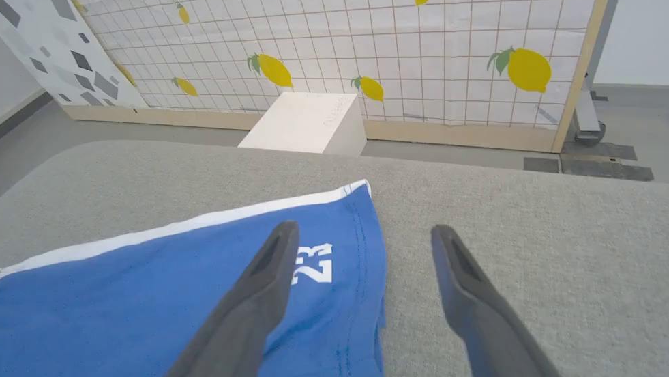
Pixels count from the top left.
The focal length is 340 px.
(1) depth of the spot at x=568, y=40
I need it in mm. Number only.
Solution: 570
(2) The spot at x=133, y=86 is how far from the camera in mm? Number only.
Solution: 1153
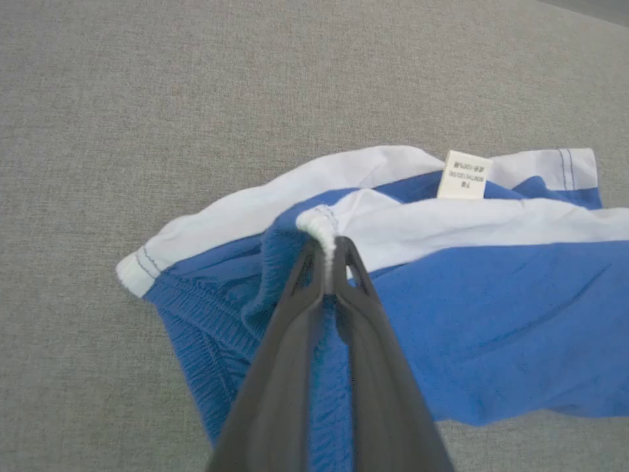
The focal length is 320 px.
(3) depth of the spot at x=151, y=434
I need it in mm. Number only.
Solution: 147
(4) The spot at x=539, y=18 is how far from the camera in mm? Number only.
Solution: 274
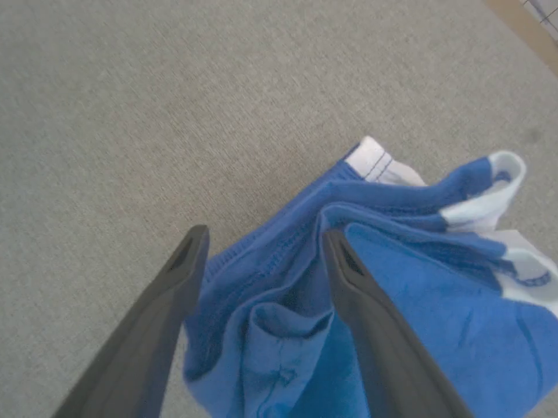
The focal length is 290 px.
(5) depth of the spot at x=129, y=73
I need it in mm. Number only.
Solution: 176
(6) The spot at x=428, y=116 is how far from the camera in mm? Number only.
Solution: 188
